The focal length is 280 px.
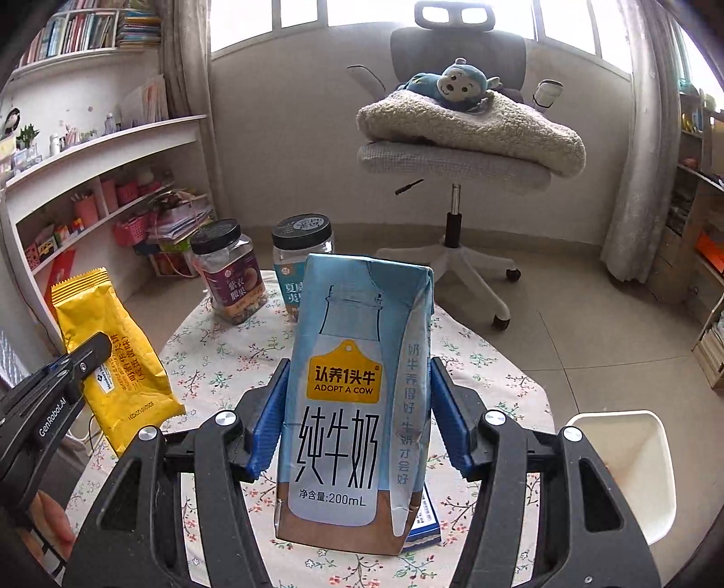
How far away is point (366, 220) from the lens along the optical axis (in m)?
1.30

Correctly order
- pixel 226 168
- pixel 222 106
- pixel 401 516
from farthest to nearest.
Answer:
pixel 226 168
pixel 222 106
pixel 401 516

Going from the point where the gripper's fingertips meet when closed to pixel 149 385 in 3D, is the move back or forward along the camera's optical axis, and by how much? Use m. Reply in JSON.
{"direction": "forward", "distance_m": 0.022}

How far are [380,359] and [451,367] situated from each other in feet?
1.00

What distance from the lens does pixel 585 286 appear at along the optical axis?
37.37 inches

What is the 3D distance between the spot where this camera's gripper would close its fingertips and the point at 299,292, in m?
0.32

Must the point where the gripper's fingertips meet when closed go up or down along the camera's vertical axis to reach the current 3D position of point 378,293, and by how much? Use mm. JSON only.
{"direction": "up", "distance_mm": 37}

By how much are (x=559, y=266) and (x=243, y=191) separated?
159.9 cm

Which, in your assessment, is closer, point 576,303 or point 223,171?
point 576,303

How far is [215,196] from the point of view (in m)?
1.20

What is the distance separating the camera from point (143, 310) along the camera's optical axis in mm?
986

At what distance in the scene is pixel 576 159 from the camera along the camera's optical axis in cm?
42.1

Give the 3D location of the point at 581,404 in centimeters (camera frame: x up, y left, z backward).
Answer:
(-29.1, -58.5, -53.0)

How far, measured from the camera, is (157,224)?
0.98 m

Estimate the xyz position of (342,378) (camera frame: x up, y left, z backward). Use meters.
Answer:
(-0.029, 0.007, -0.093)

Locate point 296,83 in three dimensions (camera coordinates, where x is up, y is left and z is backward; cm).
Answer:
(93.3, 28.8, -94.5)

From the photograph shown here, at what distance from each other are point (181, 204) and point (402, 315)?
51.14 inches

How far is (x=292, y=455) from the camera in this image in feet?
0.27

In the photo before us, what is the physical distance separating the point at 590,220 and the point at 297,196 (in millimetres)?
1519

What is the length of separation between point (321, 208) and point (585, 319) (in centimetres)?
125.0

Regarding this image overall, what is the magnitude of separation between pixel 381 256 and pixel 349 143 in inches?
20.91

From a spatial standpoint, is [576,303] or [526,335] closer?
[526,335]

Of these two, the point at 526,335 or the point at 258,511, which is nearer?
the point at 258,511

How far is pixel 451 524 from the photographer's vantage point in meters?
0.20

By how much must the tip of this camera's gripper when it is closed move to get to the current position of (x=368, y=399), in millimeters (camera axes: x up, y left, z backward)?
(1, -1, 38)

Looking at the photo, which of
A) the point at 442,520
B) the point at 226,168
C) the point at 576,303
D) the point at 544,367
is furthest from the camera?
the point at 226,168

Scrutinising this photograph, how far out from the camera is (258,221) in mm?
1363
